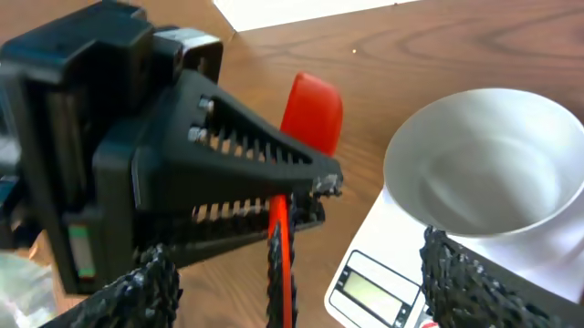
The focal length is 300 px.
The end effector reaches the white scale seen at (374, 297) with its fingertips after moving 0.070 metres right, 0.133 metres down and 0.105 metres forward.
